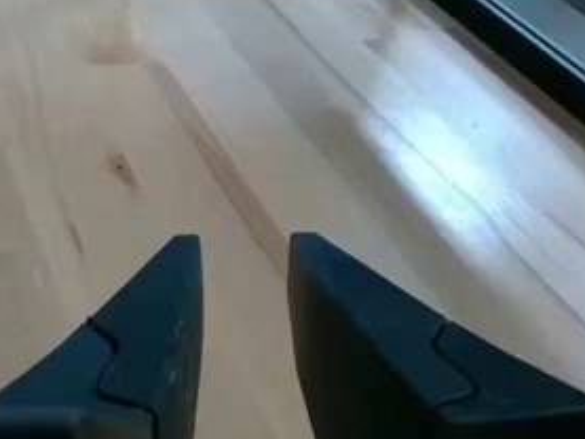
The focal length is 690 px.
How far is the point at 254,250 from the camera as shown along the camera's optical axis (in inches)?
9.85

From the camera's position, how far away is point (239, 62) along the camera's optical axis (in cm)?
33.9

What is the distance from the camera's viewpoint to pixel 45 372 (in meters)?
0.063

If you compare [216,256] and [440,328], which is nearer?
[440,328]

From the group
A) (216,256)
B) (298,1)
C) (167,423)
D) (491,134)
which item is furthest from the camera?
(298,1)

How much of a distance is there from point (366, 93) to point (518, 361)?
296 millimetres

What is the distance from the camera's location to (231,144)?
0.947 feet

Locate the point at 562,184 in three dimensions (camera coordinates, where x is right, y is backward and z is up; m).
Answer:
(0.129, -0.355, 0.018)

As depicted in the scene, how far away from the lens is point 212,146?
0.283 meters

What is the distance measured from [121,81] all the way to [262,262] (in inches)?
4.34

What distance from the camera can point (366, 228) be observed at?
0.920 feet

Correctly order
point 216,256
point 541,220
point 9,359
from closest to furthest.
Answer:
1. point 9,359
2. point 216,256
3. point 541,220

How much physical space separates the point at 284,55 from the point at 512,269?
0.501 feet

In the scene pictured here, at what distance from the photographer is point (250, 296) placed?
0.234 meters

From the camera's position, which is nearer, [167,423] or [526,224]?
[167,423]

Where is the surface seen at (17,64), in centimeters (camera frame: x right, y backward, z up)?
(-11.7, -27.9, 6.6)

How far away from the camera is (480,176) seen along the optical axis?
1.100 feet

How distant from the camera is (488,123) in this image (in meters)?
0.376

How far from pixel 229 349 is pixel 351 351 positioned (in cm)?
14.1

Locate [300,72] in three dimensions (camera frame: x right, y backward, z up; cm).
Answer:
(0.4, -35.0, 7.5)

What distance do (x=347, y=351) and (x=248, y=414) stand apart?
13.1 cm

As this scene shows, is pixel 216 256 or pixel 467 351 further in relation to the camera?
pixel 216 256

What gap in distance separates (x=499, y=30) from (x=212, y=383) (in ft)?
1.071
